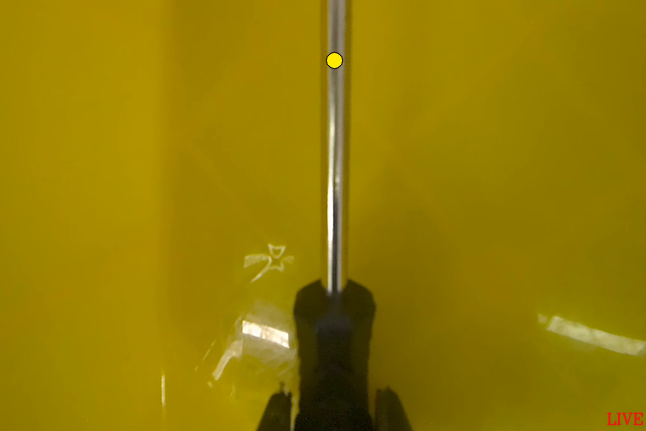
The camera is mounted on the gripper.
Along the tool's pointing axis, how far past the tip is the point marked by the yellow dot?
0.4 inches

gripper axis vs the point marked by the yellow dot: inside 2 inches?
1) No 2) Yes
1

